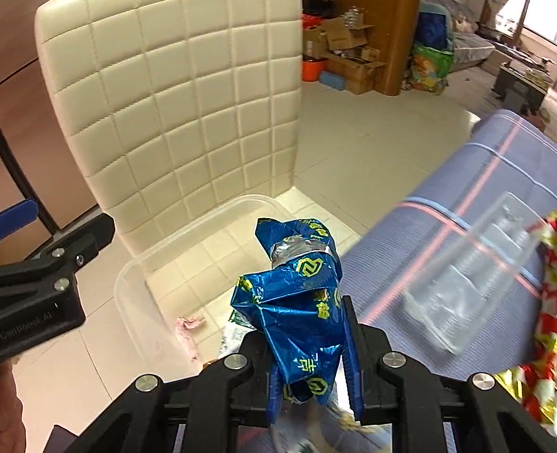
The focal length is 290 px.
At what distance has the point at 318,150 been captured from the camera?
4.959ft

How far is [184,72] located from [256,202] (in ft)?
0.70

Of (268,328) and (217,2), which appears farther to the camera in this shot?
(217,2)

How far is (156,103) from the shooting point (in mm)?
347

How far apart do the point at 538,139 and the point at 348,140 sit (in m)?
1.30

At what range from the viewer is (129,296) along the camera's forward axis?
1.129 feet

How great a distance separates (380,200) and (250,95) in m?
1.00

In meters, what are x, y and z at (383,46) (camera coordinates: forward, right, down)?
(1.725, 0.712, -1.306)

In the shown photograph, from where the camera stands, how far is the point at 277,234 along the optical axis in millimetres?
130

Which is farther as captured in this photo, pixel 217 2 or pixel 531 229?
pixel 217 2

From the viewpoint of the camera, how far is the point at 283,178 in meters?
0.62

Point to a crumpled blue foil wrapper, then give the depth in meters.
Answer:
(300, 294), 0.099 meters

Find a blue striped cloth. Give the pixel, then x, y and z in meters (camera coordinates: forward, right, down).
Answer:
(481, 174), at (0.248, 0.208, -0.055)

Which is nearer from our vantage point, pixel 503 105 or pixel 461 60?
pixel 503 105

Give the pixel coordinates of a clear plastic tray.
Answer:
(467, 280)

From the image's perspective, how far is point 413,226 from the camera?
208 mm

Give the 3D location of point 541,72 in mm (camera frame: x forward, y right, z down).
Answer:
(1787, 2647, -1648)

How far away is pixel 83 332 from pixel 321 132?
155.0 cm

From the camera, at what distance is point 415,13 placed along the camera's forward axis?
1472mm

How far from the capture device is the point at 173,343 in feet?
1.36
